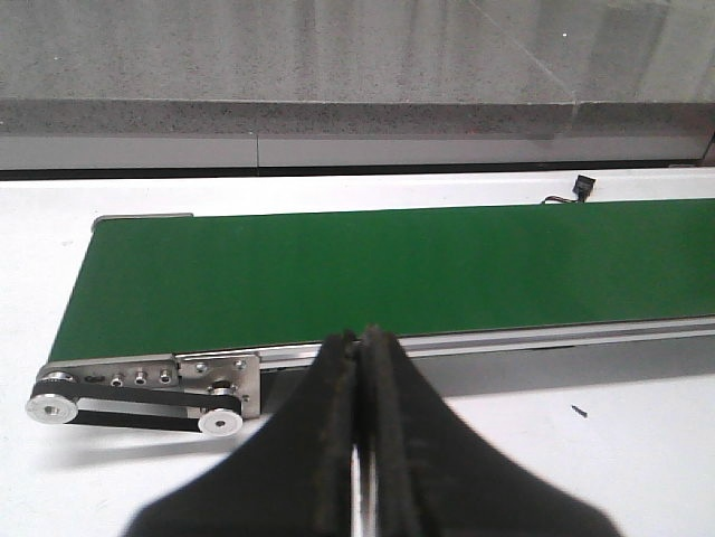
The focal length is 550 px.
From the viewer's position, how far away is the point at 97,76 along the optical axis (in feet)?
2.018

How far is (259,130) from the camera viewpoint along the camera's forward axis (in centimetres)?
62.1

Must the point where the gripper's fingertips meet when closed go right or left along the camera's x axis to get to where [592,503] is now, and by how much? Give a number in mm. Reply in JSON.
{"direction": "right", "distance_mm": 157}

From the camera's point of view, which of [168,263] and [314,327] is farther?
[168,263]

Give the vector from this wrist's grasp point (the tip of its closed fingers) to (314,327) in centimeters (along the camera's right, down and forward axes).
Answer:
(-3.0, 2.3, 26.4)

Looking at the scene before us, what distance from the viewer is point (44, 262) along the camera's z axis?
0.516 metres

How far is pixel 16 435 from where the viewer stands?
1.242 feet

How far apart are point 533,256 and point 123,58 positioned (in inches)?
20.63

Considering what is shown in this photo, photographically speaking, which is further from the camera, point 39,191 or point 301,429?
point 39,191

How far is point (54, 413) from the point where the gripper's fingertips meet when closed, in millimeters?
287

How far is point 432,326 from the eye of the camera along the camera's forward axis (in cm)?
38.9

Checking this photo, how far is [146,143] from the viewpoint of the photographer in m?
0.618

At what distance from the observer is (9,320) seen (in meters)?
0.458

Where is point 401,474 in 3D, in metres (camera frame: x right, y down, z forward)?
(0.005, 0.026, 0.064)

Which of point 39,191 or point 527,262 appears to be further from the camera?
point 39,191

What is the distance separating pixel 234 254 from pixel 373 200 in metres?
0.241

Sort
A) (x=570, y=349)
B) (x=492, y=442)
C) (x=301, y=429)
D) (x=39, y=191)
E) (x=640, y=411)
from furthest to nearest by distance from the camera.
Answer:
(x=39, y=191) → (x=570, y=349) → (x=640, y=411) → (x=492, y=442) → (x=301, y=429)

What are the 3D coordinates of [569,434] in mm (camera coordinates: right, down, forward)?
(156, 140, 412)

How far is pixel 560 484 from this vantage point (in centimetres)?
38.0

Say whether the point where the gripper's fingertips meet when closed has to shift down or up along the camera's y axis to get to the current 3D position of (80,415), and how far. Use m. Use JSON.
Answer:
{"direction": "down", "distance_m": 0.071}

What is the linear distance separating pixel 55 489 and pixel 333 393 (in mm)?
352

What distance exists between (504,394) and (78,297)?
0.325 metres

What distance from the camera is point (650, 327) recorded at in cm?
40.8

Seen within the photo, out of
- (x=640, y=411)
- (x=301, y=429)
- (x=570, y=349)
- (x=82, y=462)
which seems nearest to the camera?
(x=301, y=429)

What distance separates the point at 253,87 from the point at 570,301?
1.351ft

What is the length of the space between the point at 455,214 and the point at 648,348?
20.4 centimetres

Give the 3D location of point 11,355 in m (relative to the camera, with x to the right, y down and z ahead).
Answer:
(-0.269, 0.085, 0.431)
